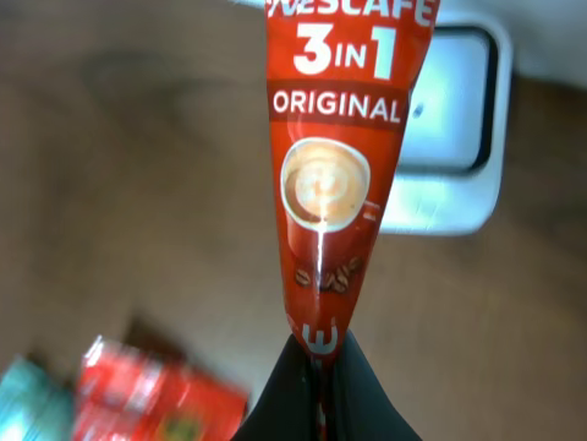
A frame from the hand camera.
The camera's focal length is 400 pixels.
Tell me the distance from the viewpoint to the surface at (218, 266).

Around 30.4 cm.

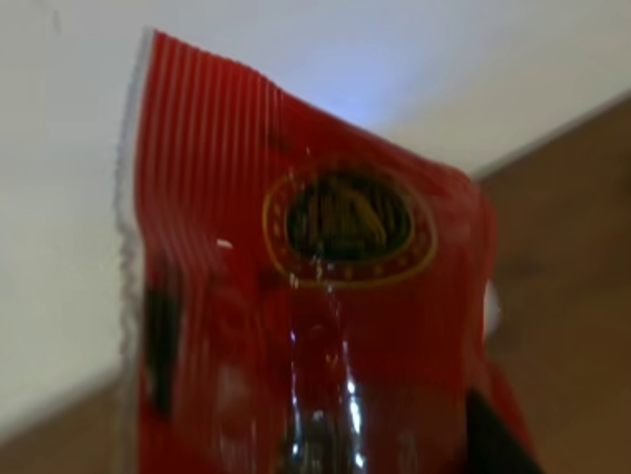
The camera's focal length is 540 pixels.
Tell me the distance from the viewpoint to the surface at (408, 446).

Around 7.4 cm.

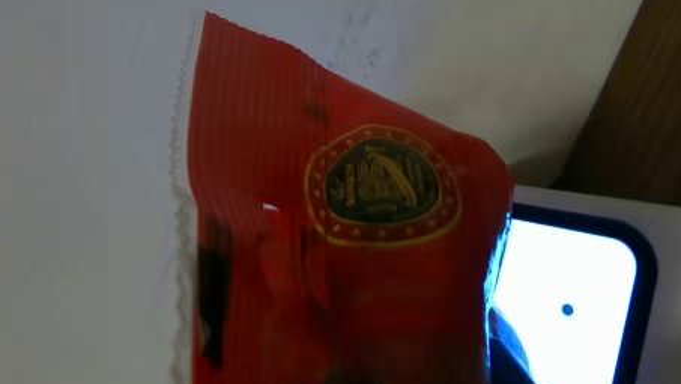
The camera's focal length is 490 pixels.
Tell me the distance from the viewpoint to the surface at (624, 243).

Around 15.0 cm.

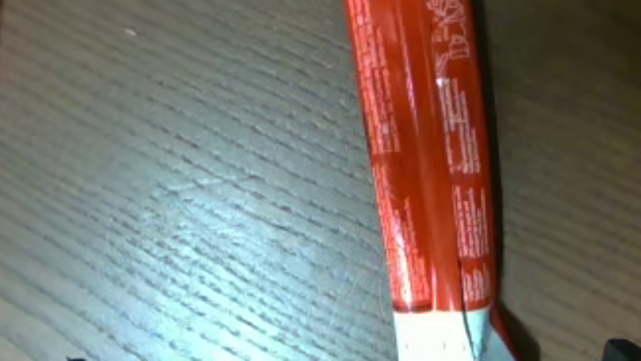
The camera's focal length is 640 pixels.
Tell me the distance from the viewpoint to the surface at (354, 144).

Around 16.6 cm.

